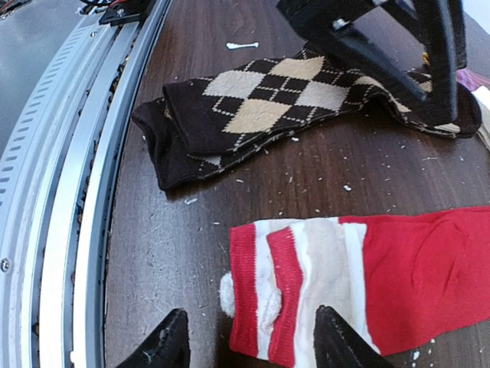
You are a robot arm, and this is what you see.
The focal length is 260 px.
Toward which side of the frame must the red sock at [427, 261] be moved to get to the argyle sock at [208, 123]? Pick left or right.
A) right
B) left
B
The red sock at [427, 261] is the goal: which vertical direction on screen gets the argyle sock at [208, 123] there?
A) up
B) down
B
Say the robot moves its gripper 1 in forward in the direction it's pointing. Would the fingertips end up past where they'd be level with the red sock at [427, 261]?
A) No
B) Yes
A
